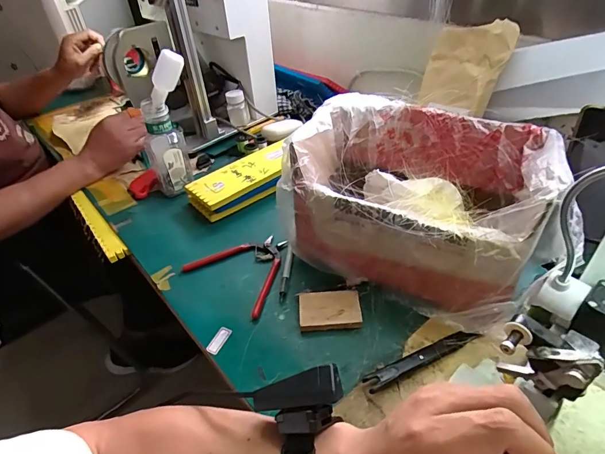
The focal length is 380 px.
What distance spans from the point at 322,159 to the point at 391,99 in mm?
127

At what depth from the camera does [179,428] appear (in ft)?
1.103

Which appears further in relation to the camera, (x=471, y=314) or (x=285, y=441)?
(x=471, y=314)

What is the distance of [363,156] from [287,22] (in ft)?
1.959

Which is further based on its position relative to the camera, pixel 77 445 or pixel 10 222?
pixel 10 222

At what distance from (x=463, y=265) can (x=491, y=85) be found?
352 mm

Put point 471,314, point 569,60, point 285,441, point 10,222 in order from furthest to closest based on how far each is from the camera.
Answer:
point 10,222 > point 569,60 > point 471,314 > point 285,441

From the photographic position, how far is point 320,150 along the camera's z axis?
486mm

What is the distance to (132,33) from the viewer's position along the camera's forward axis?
2.463ft

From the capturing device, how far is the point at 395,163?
0.515m

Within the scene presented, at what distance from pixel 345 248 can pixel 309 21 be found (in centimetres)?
70.5

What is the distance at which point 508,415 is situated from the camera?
0.222 metres

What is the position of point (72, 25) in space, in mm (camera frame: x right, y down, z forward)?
(-676, -594, 1127)

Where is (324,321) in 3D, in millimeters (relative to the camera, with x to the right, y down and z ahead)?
(25, 108, 441)

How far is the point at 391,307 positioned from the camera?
18.06 inches

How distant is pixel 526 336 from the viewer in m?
0.282

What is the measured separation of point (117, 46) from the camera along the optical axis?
29.95 inches

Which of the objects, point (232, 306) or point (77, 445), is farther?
point (232, 306)

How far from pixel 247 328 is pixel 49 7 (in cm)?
117.2

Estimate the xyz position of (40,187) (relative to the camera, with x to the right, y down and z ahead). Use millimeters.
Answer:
(-435, -65, 634)

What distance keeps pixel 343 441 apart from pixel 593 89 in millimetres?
548

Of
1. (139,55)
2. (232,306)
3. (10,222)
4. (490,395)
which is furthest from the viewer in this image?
(139,55)

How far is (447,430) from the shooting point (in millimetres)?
228
